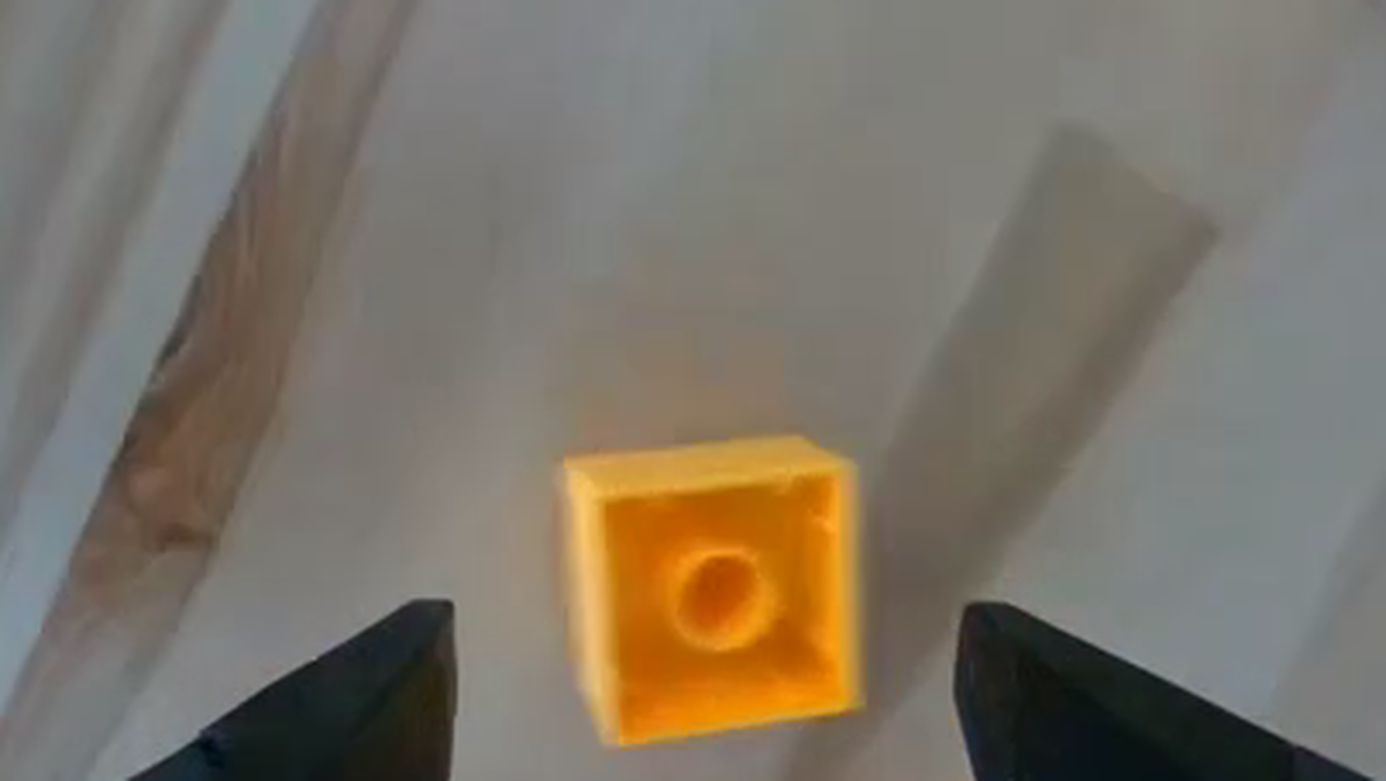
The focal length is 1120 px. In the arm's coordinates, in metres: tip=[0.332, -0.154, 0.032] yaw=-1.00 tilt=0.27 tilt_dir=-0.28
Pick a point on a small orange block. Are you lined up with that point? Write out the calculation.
Small orange block: at (706, 524)
Spot straight below the gripper: (668, 589)
Offset right in the image: about 0.005 m
Offset up in the image: about 0.008 m
Image right, in the arm's axes = (cos(yaw), sin(yaw)) = (cos(-1.00), sin(-1.00)) = (0.540, -0.841)
Image up, in the arm's axes = (-sin(yaw), cos(yaw)) = (0.841, 0.540)
Move = offset right * image right + offset up * image up = 0.005 * (0.540, -0.841) + 0.008 * (0.841, 0.540) = (0.009, 0.000) m
Goal = tip + move = (0.332, -0.154) + (0.009, 0.000) = (0.341, -0.154) m
Length of the move = sqrt(0.009^2 + 0.000^2) = 0.009 m
Lined up (within 0.02 m)? 0.009 < 0.02, so yes
